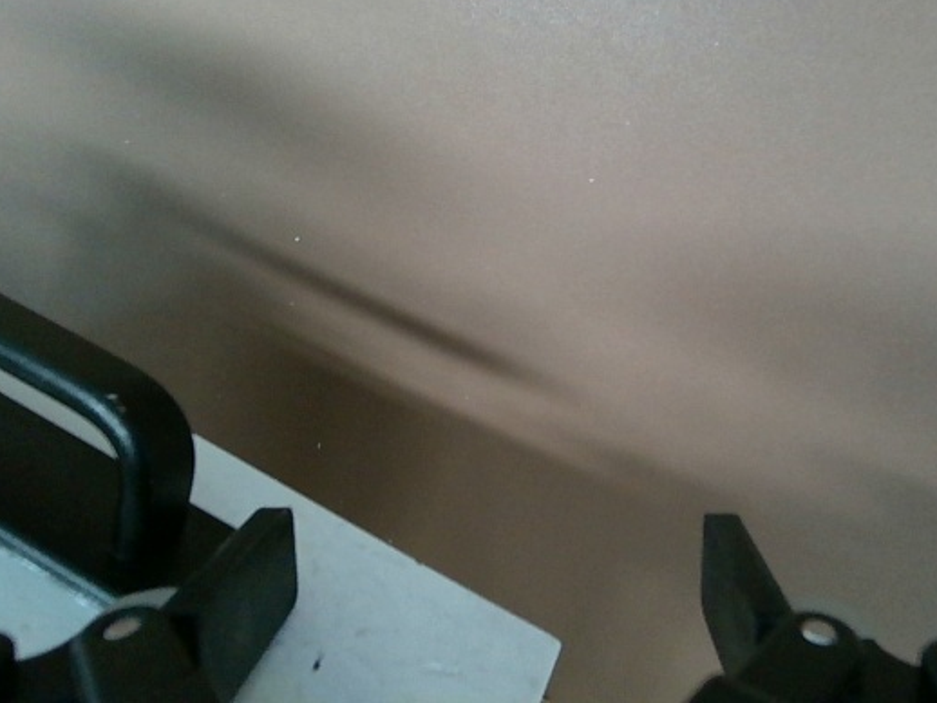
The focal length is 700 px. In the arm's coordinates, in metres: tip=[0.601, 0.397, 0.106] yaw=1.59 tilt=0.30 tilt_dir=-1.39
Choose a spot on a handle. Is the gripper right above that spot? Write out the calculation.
Handle: pixel (15, 340)
Going straight down, the gripper lands at: (600, 384)
Offset right in the picture ≈ -0.091 m
Offset up in the picture ≈ 0.049 m
Picture right, in the arm's axes = (cos(yaw), sin(yaw)) = (cos(1.59), sin(1.59)) = (-0.019, 1.000)
Picture up, in the arm's axes = (-sin(yaw), cos(yaw)) = (-1.000, -0.019)
Move = offset right × picture right + offset up × picture up = -0.091 × (-0.019, 1.000) + 0.049 × (-1.000, -0.019) = (-0.047, -0.092) m
Goal = tip + move = (0.601, 0.397) + (-0.047, -0.092) = (0.554, 0.305) m
Distance to move = √((-0.047)² + (-0.092)²) = 0.103 m
Lined up (within 0.02 m)? 0.103 ≥ 0.02, so no
